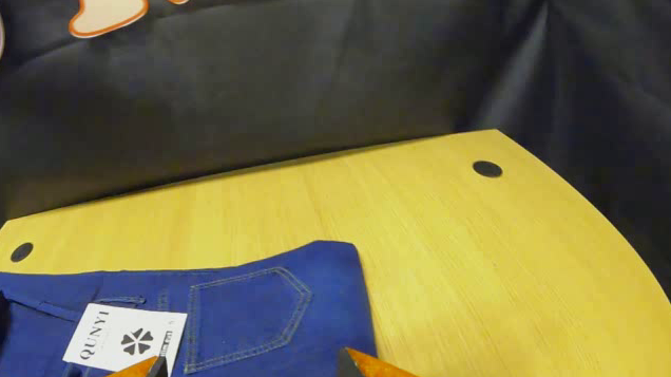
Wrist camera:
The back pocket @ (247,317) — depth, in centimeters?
~29.2 cm
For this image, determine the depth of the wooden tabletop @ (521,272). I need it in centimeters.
~38.5 cm
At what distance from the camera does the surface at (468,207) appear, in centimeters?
~50.6 cm
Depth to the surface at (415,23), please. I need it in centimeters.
~53.7 cm
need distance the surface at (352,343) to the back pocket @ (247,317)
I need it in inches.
~4.1 in
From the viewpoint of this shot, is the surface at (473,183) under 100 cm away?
yes
